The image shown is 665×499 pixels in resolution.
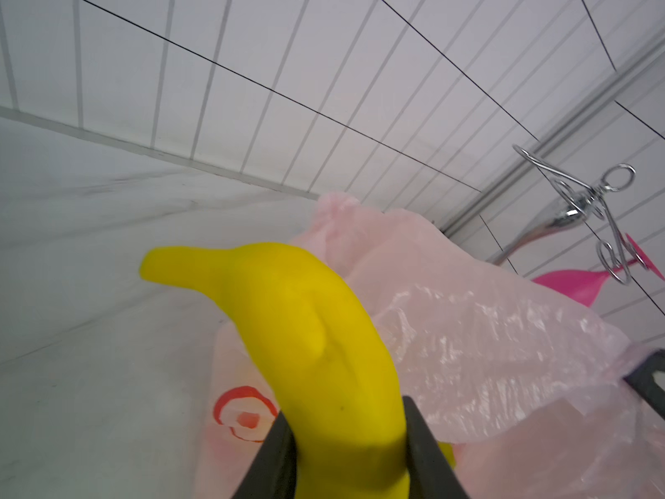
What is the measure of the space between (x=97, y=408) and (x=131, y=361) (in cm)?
3.8

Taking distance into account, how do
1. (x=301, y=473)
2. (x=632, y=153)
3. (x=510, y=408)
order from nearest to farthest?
(x=301, y=473)
(x=510, y=408)
(x=632, y=153)

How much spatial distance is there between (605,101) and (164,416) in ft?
2.78

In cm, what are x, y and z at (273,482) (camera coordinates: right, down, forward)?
(-1.3, 4.7, 6.0)

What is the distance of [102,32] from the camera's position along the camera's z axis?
32.7cm

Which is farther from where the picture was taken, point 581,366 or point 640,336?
point 640,336

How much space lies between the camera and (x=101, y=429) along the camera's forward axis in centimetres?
22.2

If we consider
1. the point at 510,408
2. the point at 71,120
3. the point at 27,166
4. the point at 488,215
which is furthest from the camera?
the point at 488,215

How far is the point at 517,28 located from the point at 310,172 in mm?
386

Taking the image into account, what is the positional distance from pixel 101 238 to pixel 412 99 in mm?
473

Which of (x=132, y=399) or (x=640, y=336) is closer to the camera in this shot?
(x=132, y=399)

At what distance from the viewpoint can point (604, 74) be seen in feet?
1.68

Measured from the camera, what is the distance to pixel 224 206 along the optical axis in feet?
1.34

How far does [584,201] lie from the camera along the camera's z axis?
14.39 inches

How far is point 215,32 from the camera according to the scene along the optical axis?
34.8 centimetres

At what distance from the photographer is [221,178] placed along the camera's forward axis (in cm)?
43.5

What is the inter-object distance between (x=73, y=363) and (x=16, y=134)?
24.8 cm

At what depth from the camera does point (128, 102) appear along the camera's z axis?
1.261ft

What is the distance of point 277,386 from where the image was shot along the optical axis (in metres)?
0.07

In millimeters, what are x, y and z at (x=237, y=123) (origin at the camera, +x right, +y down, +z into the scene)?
(-145, -182, 438)

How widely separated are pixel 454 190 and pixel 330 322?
2.295 feet

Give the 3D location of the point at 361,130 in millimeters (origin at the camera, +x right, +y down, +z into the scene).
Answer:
(53, -198, 499)

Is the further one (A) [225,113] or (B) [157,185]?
(A) [225,113]
